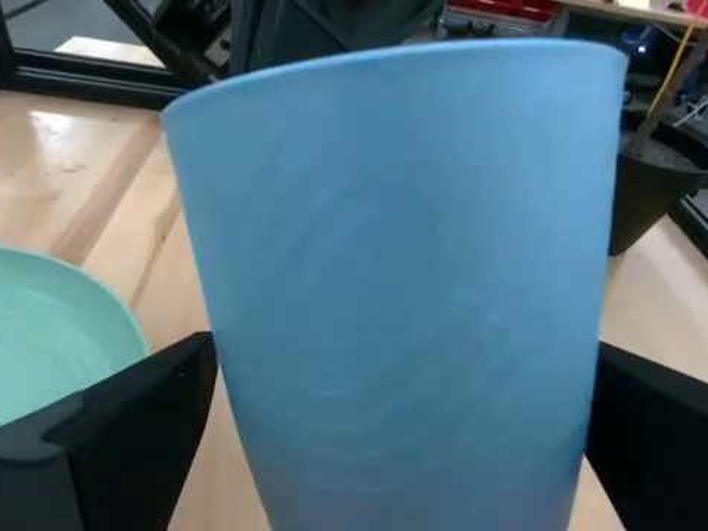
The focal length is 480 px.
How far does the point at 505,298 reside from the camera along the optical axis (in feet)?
0.214

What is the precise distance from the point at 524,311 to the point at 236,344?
4.5 centimetres

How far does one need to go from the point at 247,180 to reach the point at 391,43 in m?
0.085

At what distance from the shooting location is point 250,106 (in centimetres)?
6.0

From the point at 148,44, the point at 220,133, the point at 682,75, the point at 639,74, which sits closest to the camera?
the point at 220,133

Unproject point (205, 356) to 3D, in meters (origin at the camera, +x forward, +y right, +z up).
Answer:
(0.097, -0.030, -0.019)

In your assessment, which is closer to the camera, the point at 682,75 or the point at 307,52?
the point at 307,52

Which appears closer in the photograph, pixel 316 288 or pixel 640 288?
pixel 316 288

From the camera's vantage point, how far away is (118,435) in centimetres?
6.7

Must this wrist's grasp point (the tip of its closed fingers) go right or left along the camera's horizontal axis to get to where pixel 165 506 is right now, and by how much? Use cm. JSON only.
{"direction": "left", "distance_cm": 3.9}

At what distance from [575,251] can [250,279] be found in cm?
4.7

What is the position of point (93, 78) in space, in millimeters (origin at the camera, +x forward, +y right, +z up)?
(483, -269, 193)

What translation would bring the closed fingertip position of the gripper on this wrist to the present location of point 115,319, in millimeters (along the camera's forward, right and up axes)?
(142, -134, -10)

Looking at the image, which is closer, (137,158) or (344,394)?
(344,394)

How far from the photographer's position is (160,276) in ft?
1.048

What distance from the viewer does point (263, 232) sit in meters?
0.066

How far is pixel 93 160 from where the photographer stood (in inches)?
15.95

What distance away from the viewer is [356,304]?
0.065 meters

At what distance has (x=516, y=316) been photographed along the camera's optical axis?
0.219 ft

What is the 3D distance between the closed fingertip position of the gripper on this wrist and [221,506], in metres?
0.159

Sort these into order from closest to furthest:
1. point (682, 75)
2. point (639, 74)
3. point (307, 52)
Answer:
point (307, 52) → point (682, 75) → point (639, 74)

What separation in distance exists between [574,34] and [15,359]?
3.153m

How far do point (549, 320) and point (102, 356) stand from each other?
247mm

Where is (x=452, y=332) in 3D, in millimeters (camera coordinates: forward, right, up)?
(65, 13, -9)

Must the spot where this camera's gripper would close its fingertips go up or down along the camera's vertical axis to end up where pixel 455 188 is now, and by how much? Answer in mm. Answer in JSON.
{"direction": "up", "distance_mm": 29}

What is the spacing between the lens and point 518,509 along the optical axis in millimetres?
78

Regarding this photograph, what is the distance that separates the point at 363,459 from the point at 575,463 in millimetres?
39
